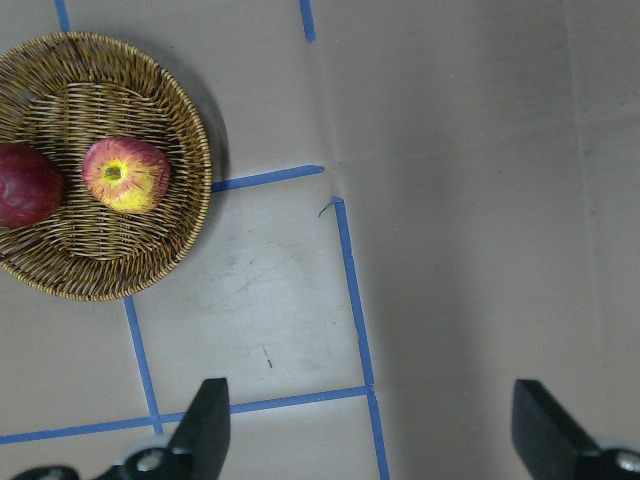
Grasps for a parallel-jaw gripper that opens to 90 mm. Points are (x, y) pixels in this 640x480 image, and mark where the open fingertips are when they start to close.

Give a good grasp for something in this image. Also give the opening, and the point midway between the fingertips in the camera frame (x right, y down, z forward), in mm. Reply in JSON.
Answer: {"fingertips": [[128, 127], [134, 223]], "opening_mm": 87, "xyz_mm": [-179, -58, 424]}

